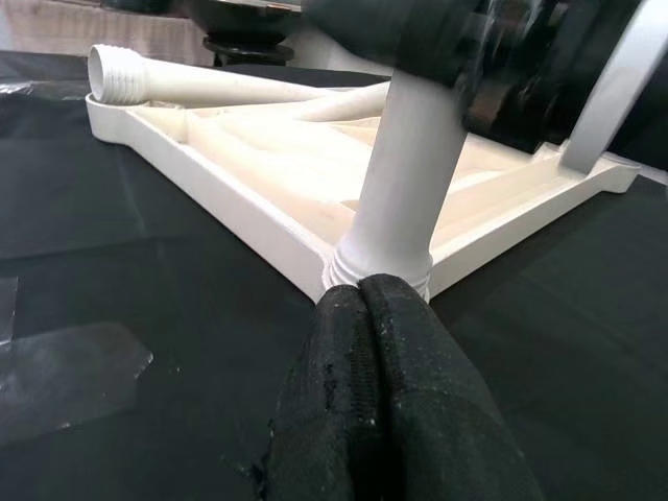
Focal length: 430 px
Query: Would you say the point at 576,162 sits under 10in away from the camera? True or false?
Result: true
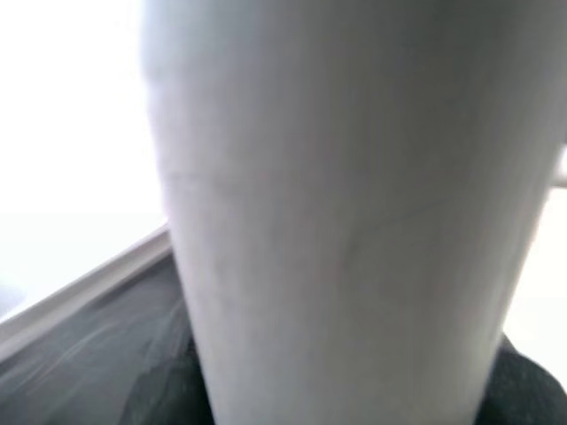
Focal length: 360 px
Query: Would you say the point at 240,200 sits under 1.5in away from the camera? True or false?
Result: false
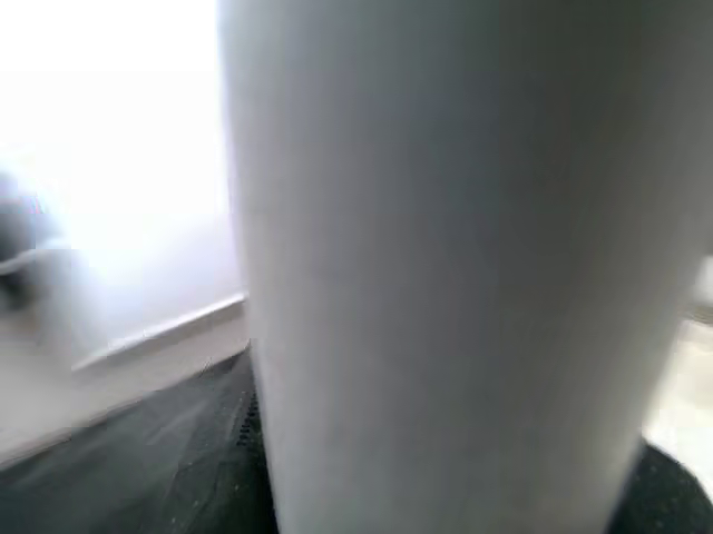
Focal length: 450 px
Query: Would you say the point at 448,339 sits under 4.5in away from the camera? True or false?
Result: true
